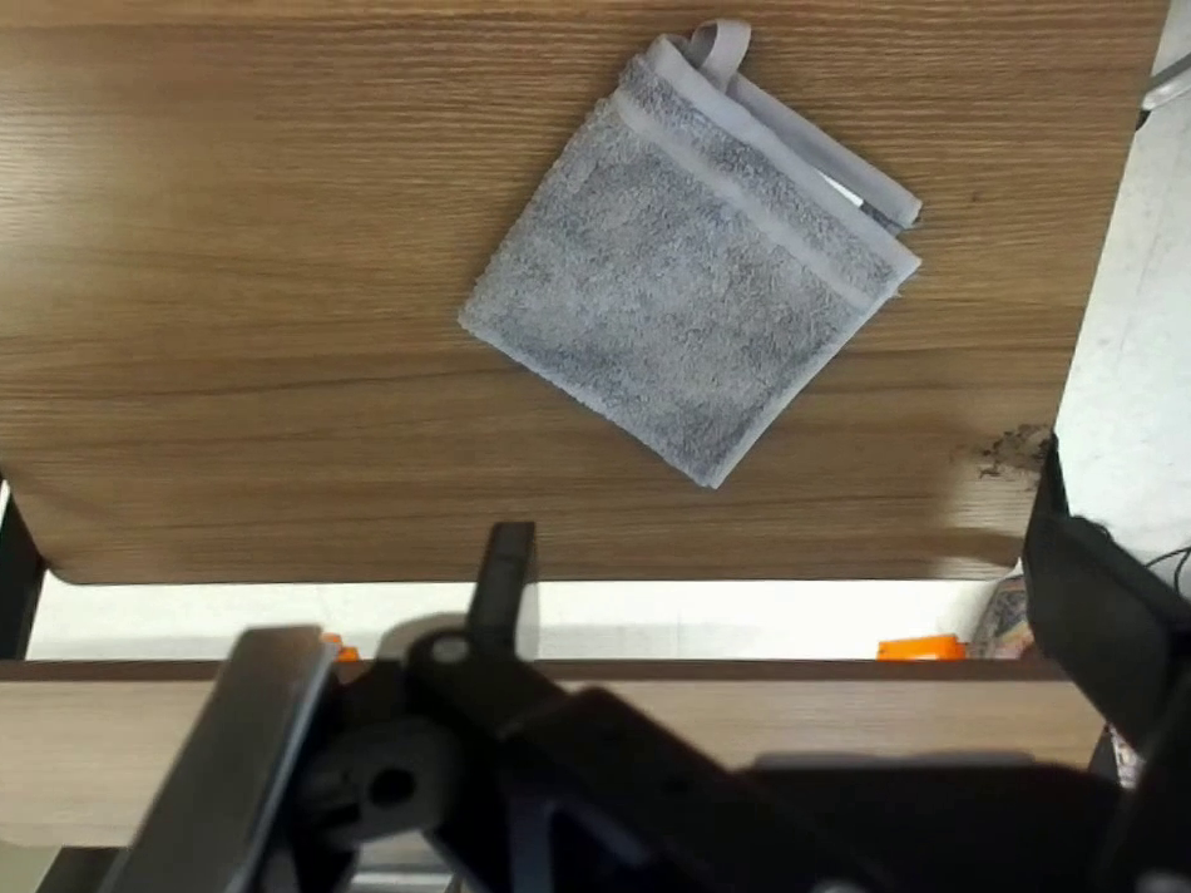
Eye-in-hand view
Input: Quick one: depth of the brown wood-grain desk, in millimeters? Answer in JSON.
Output: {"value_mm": 526}
Input: How broad is the grey folded cloth, in millimeters? Answer in JSON.
Output: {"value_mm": 173}
Input: Find the depth of the grey folded cloth. (Unit: millimeters) Answer in JSON.
Output: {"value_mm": 472}
Input: How far is the brown wood-grain desk at x=209, y=378 from the grey folded cloth at x=691, y=269, in millimeters? Answer in JSON.
Output: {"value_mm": 282}
